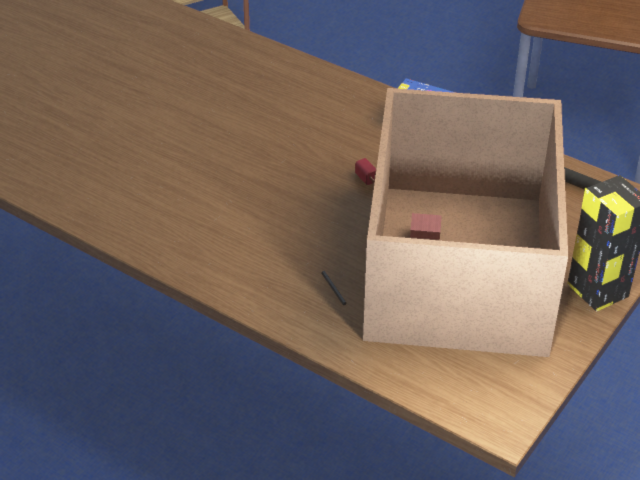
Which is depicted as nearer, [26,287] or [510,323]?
[510,323]

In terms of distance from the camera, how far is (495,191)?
89.79 inches

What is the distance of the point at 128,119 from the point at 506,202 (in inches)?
30.09

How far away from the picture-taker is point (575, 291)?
210.7cm

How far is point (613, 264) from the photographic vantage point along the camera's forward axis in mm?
2012

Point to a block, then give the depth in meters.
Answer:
[425, 226], 2.168 meters

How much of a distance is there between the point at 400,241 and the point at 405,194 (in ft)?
1.415

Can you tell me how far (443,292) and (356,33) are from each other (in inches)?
94.15

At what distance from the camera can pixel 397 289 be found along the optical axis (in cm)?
193.6

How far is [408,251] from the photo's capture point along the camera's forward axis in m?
1.881

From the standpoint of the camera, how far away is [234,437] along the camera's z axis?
290.1cm

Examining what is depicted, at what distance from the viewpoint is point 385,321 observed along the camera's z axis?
6.517 ft

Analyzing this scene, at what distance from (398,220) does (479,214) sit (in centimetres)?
14.8

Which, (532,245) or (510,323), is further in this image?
(532,245)

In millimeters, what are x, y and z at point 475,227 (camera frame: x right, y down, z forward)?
(278, -22, 2226)

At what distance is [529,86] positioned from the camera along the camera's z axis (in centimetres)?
395.2

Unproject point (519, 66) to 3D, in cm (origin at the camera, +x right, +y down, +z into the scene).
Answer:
(55.6, -48.3, 346.7)

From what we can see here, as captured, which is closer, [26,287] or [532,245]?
[532,245]

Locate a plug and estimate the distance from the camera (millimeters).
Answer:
(365,171), 2301 millimeters
